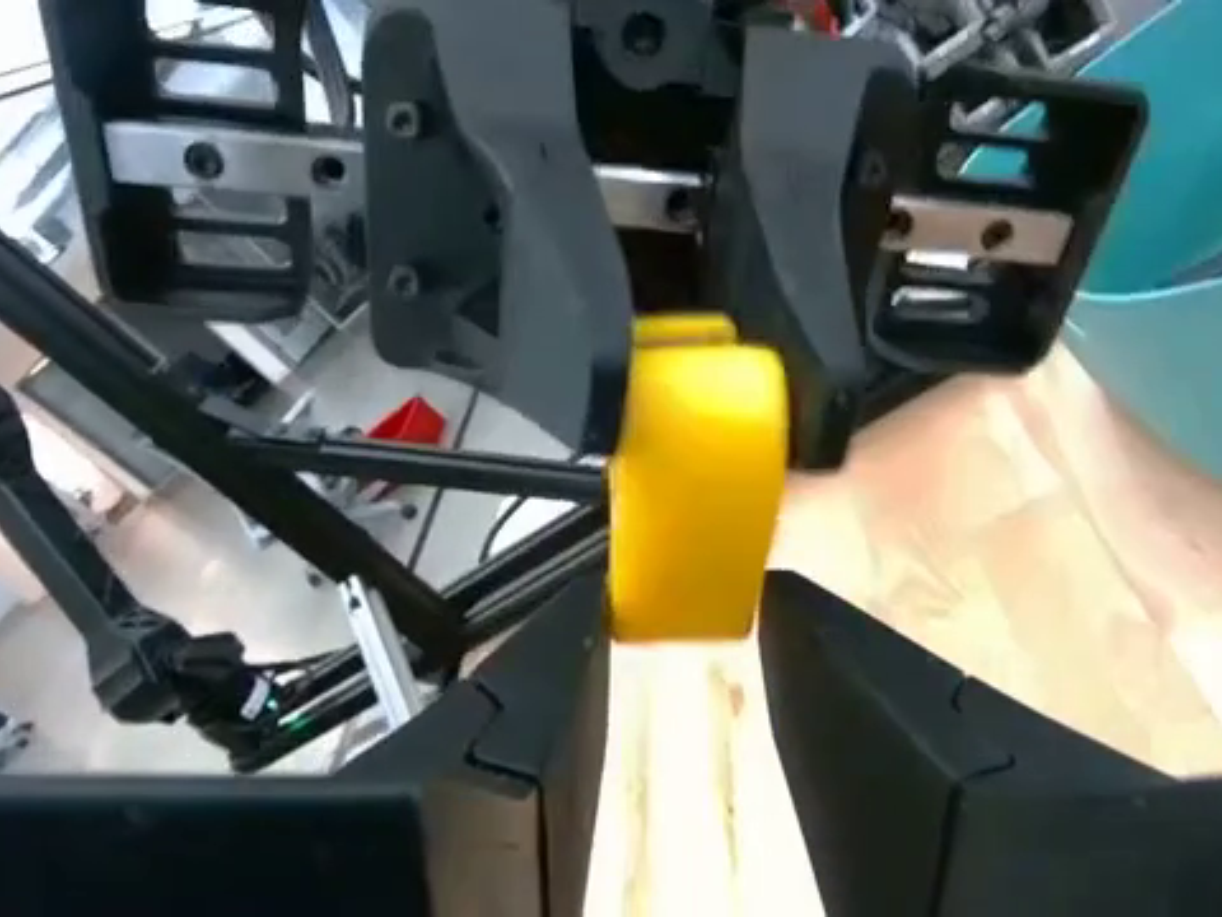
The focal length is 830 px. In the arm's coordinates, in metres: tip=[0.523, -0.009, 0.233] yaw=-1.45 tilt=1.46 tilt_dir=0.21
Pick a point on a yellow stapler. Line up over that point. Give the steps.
Yellow stapler: at (693, 485)
Spot straight below the gripper: (685, 606)
Error right in the picture ~ 0.014 m
Error up in the picture ~ -0.010 m (measured in the arm's xy plane; from this camera angle, the point appears above the landing spot)
Picture right, in the arm's axes = (cos(yaw), sin(yaw)) = (cos(-1.45), sin(-1.45)) = (0.121, -0.993)
Picture up, in the arm's axes = (-sin(yaw), cos(yaw)) = (0.993, 0.121)
Move = error right * picture right + error up * picture up = 0.014 * (0.121, -0.993) + (-0.010) * (0.993, 0.121) = (-0.008, -0.015) m
Target = tip + move = (0.523, -0.009) + (-0.008, -0.015) = (0.515, -0.024) m
Distance to move = sqrt((-0.008)**2 + (-0.015)**2) = 0.017 m
Already lined up (within 0.02 m)? 0.017 < 0.02, so yes
